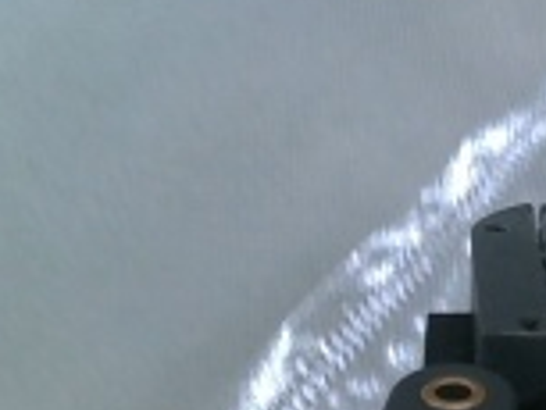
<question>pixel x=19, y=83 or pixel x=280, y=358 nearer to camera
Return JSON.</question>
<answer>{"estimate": "pixel x=280, y=358"}</answer>
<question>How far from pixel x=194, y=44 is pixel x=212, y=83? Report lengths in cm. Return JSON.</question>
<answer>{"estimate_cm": 1.0}</answer>
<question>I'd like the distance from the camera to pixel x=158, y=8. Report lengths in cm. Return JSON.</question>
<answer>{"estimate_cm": 17.0}</answer>
